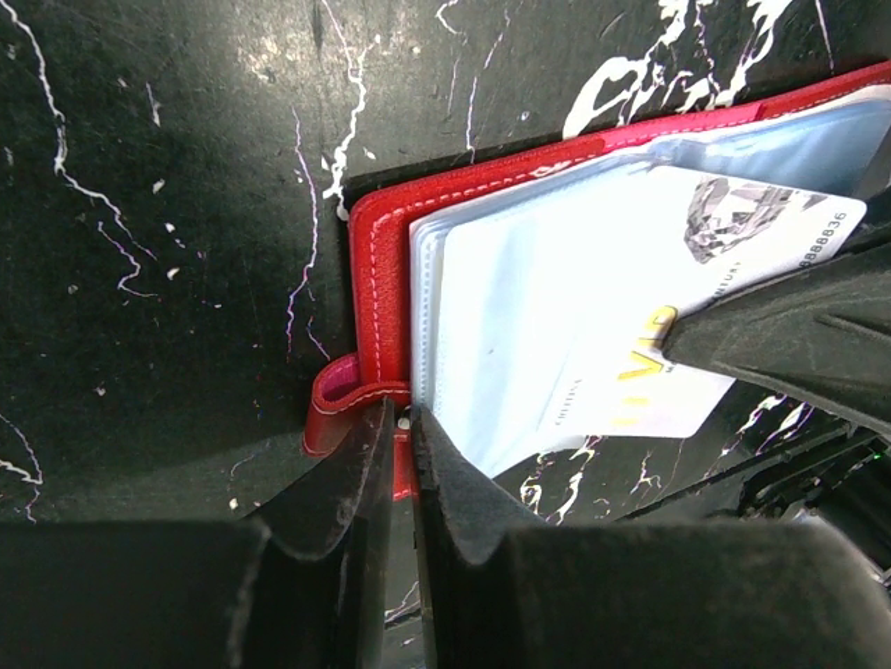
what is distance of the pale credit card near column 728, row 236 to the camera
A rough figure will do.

0.14 metres

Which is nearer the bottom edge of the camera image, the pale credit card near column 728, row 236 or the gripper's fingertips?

the gripper's fingertips

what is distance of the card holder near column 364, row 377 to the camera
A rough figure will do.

0.14 metres

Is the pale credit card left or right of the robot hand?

right

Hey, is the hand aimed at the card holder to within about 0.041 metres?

yes

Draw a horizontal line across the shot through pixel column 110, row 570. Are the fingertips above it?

yes

